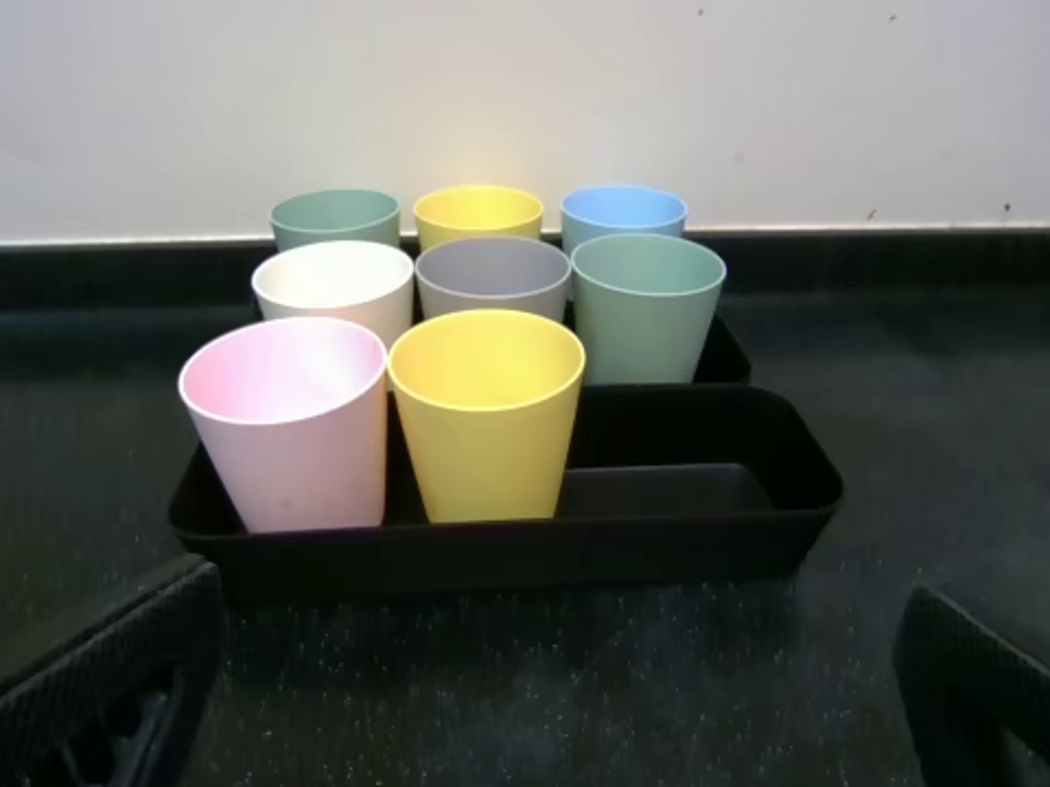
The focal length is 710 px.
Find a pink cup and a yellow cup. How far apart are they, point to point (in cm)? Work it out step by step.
Pink cup: pixel (283, 394), depth ≈ 29.7 cm
Yellow cup: pixel (486, 363), depth ≈ 30.5 cm
Offset across the image ≈ 8.6 cm
Depth offset = 30.5 - 29.7 = 0.8 cm
Distance = √(offset across the image² + depth offset²) = √(8.6² + 0.8²) = 8.6 cm
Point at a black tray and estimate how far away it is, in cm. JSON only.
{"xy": [701, 484], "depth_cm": 34.2}
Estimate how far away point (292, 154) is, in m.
0.45
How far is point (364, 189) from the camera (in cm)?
46.0
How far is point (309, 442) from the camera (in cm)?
24.7
